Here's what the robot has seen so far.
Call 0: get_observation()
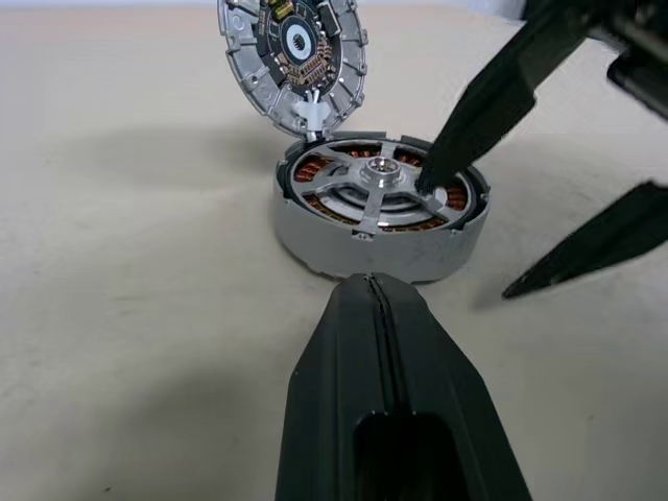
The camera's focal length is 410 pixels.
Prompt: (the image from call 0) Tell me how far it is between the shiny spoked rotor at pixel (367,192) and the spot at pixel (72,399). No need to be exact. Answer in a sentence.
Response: It's about 123 mm.

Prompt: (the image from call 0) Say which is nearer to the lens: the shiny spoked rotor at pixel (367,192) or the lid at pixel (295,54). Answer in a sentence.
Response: I'd say the shiny spoked rotor.

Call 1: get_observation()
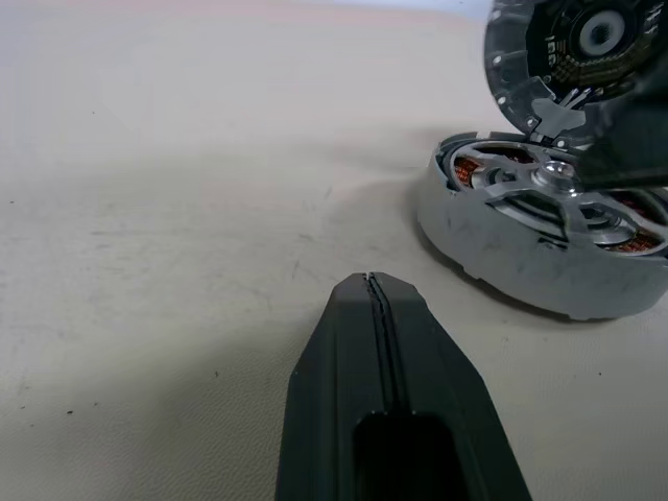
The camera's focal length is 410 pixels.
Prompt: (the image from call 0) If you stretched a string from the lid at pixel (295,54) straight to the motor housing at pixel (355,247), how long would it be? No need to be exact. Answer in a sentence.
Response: I get 108 mm.

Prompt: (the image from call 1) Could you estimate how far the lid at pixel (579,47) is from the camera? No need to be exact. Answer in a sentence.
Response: The camera is 146 mm from the lid at pixel (579,47).

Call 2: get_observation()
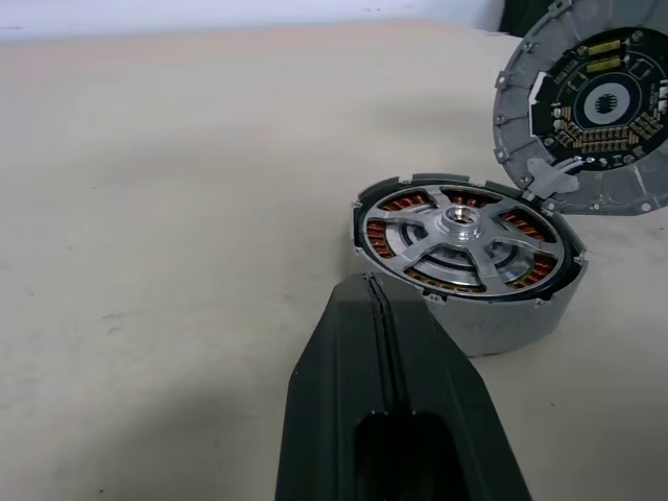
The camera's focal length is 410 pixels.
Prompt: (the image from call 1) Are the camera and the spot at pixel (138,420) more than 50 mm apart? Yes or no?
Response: yes

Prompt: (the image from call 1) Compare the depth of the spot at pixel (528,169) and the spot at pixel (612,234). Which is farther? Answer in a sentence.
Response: That's the spot at pixel (528,169).

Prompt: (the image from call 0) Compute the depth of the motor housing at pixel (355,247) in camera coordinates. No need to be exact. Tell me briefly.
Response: About 149 mm.

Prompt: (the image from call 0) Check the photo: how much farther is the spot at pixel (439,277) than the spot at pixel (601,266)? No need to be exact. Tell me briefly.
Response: Roughly 42 mm farther from the camera.

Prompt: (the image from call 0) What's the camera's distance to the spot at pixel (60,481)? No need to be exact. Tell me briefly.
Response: 101 mm, roughly.

